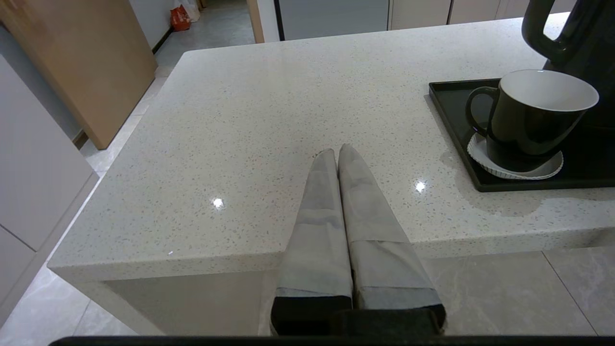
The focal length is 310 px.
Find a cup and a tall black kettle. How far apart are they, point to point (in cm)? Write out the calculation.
Cup: at (543, 99), depth: about 35.0 cm
Tall black kettle: at (579, 53), depth: about 38.3 cm
Gap across the image: about 9.6 cm
Depth gap = 38.3 - 35.0 = 3.3 cm
Straight-line distance = sqrt(gap across the image^2 + depth gap^2) = sqrt(9.6^2 + 3.3^2) = 10.2 cm
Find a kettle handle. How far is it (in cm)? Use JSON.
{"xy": [551, 48], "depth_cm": 39.5}
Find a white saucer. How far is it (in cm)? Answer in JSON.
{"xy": [549, 167], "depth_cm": 36.8}
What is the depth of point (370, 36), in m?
0.747
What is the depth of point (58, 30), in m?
1.808
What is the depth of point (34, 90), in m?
1.751
